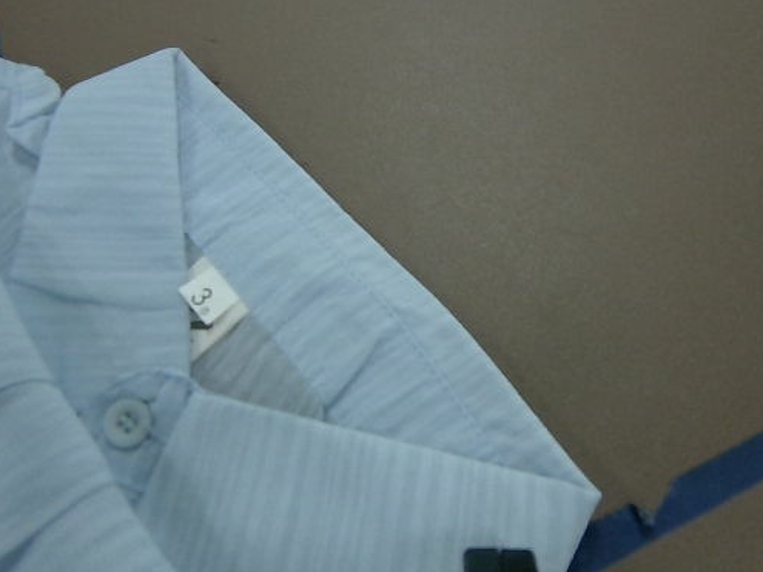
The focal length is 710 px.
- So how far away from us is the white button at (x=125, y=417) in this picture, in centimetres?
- The depth is 18.6 centimetres.
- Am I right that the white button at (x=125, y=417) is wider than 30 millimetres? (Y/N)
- N
